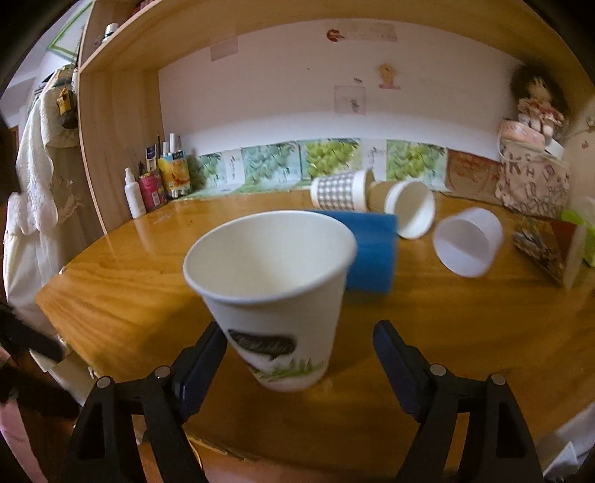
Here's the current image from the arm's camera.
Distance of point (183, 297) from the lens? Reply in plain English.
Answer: As far as I can tell, point (183, 297) is 7.8 inches from the camera.
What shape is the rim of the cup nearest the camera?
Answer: Round
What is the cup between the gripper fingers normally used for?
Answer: Holding drinks
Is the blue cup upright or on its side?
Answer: The blue cup is lying on its side.
